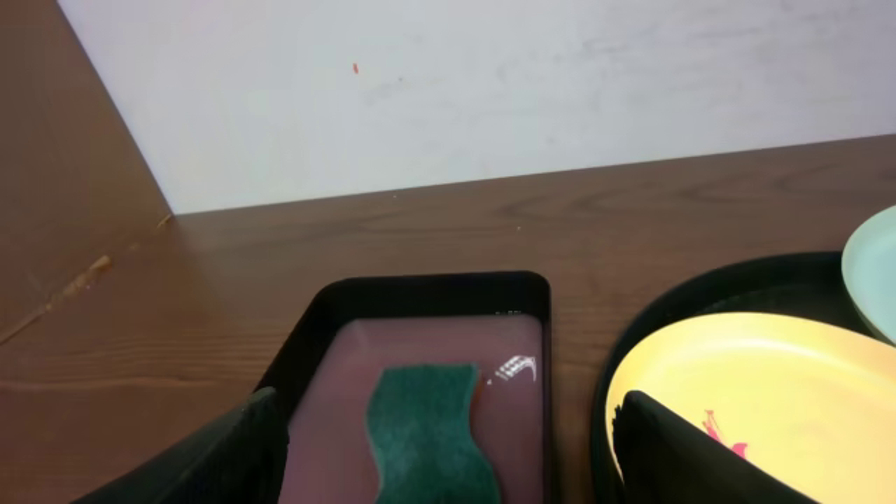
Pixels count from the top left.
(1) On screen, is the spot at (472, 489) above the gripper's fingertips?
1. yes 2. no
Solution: 2.
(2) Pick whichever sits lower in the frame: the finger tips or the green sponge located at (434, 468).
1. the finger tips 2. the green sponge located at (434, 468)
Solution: 2.
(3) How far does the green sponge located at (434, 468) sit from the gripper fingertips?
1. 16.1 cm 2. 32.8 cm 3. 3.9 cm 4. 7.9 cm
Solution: 1.
